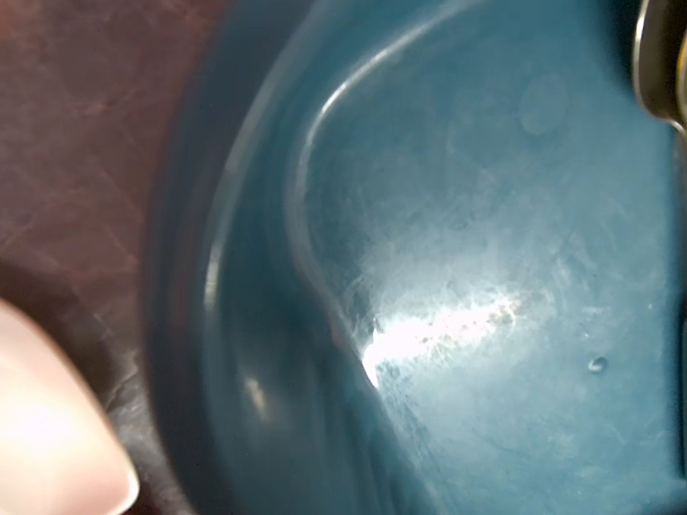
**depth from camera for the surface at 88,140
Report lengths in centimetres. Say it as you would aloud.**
Nine centimetres

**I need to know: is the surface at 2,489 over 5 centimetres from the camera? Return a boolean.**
True

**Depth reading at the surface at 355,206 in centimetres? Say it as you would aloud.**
Ten centimetres

